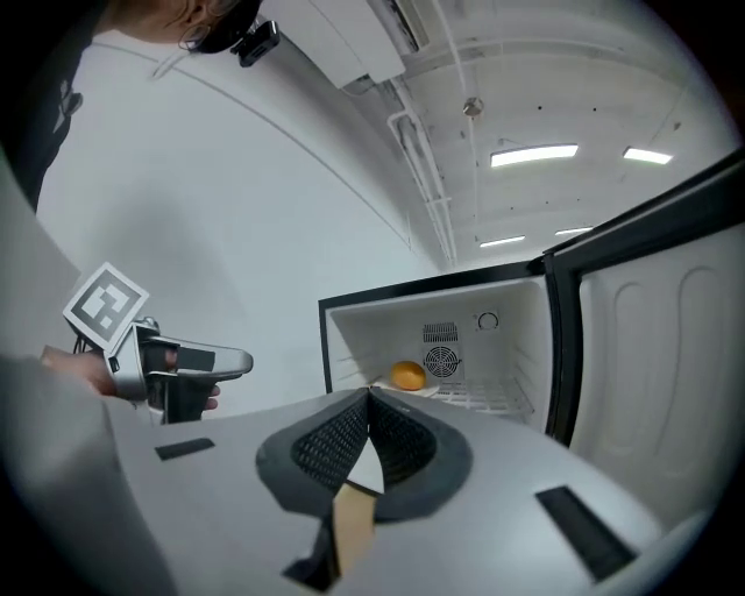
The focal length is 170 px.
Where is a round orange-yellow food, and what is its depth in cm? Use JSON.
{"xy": [408, 375], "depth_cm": 33.9}
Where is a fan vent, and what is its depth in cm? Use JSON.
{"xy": [440, 361], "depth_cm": 39.9}
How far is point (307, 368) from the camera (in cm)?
62.5
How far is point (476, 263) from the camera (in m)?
4.674
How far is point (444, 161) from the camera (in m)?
2.191
